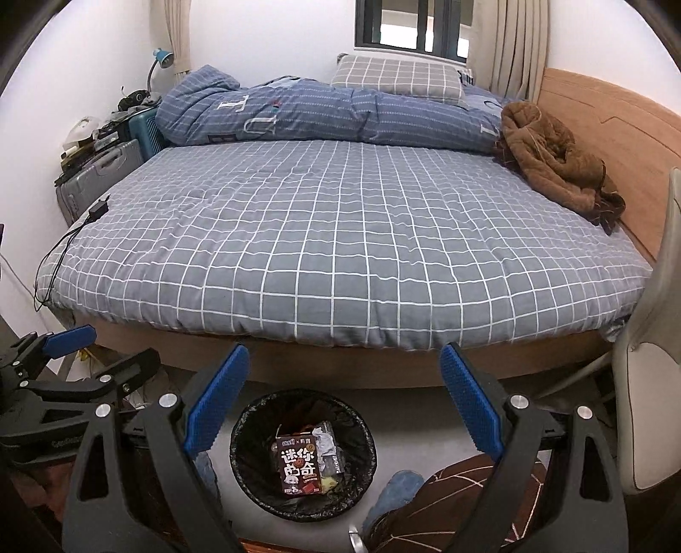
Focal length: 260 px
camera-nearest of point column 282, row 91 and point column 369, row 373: point column 369, row 373
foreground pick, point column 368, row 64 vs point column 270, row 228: point column 270, row 228
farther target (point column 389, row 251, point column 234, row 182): point column 234, row 182
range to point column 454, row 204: 56 cm
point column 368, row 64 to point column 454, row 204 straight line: 98 cm
